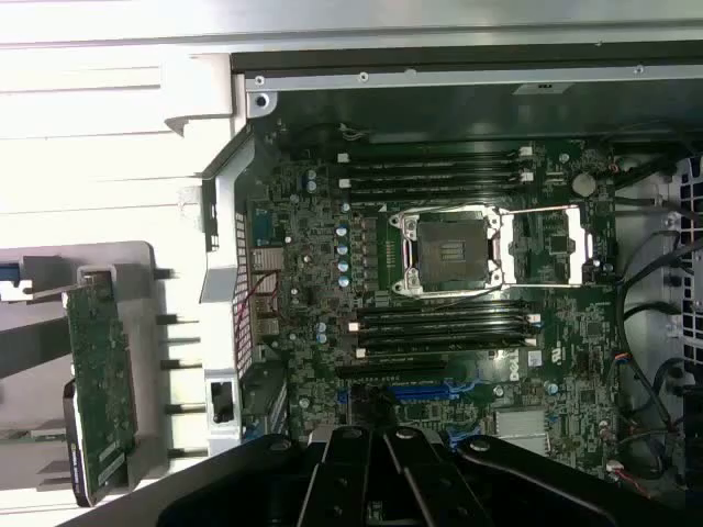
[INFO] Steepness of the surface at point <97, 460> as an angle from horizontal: 86 degrees
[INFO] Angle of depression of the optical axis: 89 degrees
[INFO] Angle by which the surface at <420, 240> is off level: 1 degree
